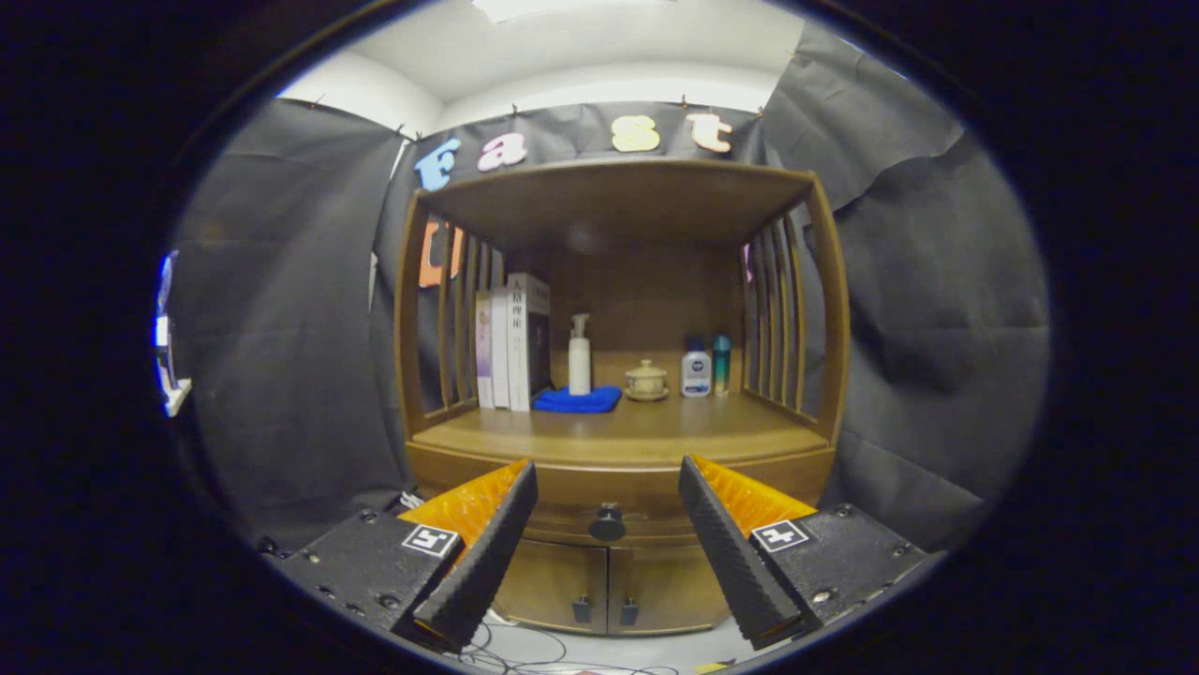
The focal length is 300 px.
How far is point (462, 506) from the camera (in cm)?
8.9
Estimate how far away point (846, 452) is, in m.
0.666
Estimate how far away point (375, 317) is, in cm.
93.6
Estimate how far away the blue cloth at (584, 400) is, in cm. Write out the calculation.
Actual size ~ 15.2 cm
Edge pixels: (534, 402), (618, 399)
Size in the image = sqrt((618 - 534)**2 + (402 - 399)**2) = 84 px
Distance = focal length * actual size / size in the image = 300 * 15.2 / 84 = 54.3 cm
